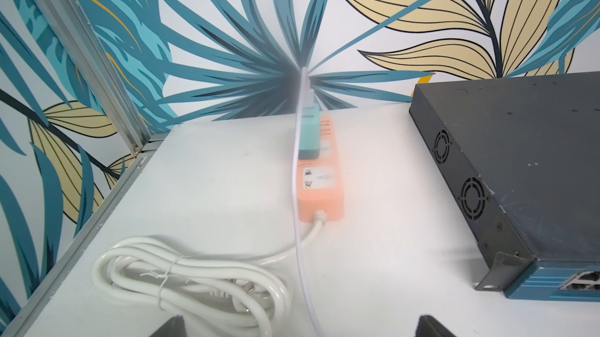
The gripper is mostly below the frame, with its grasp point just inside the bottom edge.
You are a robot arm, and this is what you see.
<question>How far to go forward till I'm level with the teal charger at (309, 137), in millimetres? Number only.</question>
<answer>184</answer>
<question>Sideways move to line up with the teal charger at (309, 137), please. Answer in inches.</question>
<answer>0.4 right</answer>
